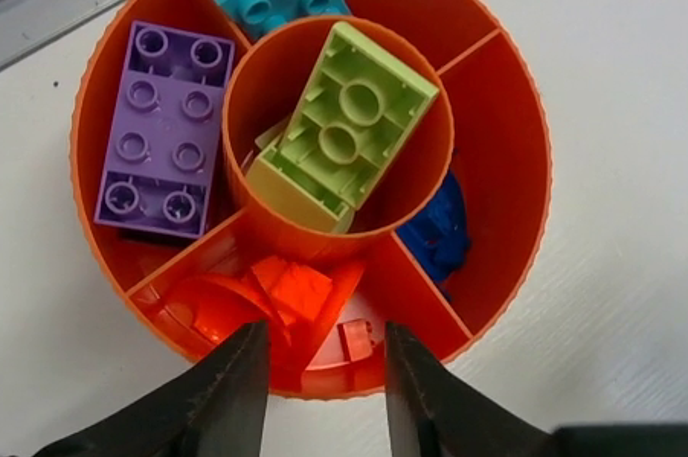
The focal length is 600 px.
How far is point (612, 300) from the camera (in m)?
0.30
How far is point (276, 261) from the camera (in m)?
0.20
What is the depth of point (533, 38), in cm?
30.7
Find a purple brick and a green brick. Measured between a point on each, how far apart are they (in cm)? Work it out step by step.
Purple brick: at (163, 143), depth ≈ 17.7 cm
Green brick: at (363, 102), depth ≈ 16.6 cm
Difference in the image plane ≈ 6.0 cm
Depth difference = 17.7 - 16.6 = 1.1 cm
Straight-line distance = √(difference in the image plane² + depth difference²) = √(6.0² + 1.1²) = 6.1 cm
